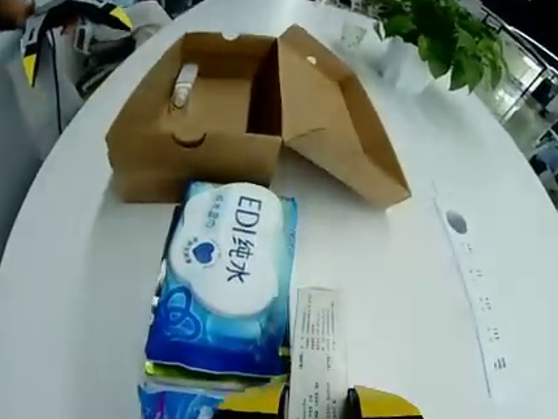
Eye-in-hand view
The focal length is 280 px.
> is the camera less than 69 centimetres away from the brown cardboard shoe box located at (217, 106)
Write 1 for yes and 0 for no.
1
> Which of these is closer to the viewer: pixel (137, 229) or the small white bottle located at (185, 84)?
pixel (137, 229)
> Please tell me the depth of the blue-and-white soft wipes pack located at (224, 273) as seen from the camera. (in centimetres) Leave out the unit.
16.4
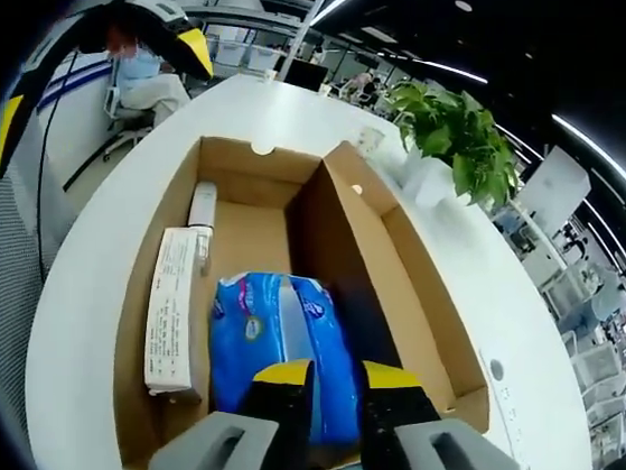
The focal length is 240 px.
> is the camera less than 6 centimetres away from the blue soft pack located at (276, 339)
Write 1 for yes and 0 for no.
0
> Which of these is closer to the viewer: pixel (343, 322) or pixel (222, 111)?
pixel (343, 322)
> Please tell me the depth of the potted plant located at (455, 131) as seen from the camera. (in centimetres) Leave out the unit.
40.5
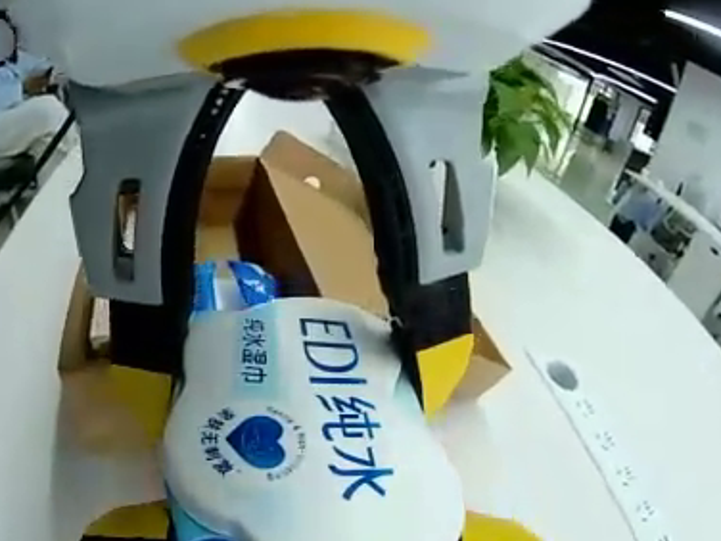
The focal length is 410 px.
> is the camera less than 20 centimetres away from the pack located at (309, 472)
Write 1 for yes and 0 for no.
1
> Which of these is closer to the viewer: the white worktop located at (645, 461) or pixel (593, 156)?
white worktop located at (645, 461)
> Please tell me the depth of pixel (568, 338) as seen from the camera. (in centimetres) Leave out the unit.
44.8
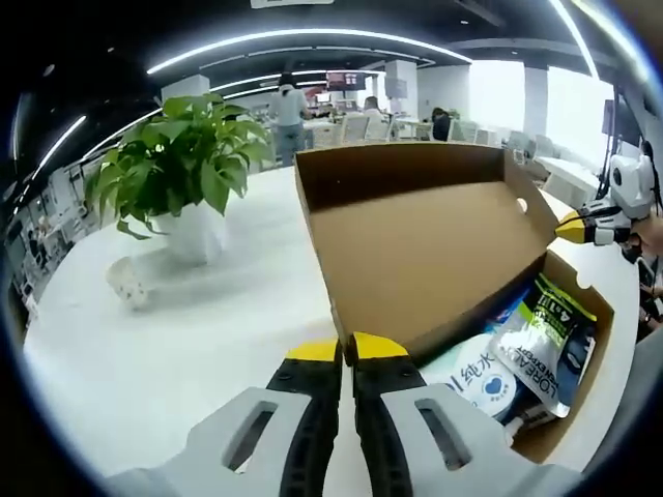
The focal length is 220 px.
> is the camera less than 20 centimetres away from the white soft pack located at (479, 378)
Write 1 for yes and 0 for no.
1
> Which of these is closer to the viewer: the open shoe box located at (435, 259) or pixel (229, 290)?
open shoe box located at (435, 259)
> Please tell me the depth of pixel (370, 53) as seen from the camera. (in centimetres) Leave out the unit.
429.3
